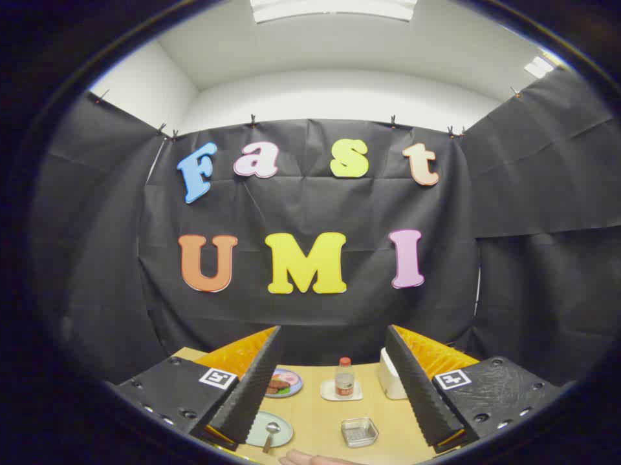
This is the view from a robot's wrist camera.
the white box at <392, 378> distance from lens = 40.2 centimeters.
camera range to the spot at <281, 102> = 106.8 centimeters.
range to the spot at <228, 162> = 97.8 centimeters.
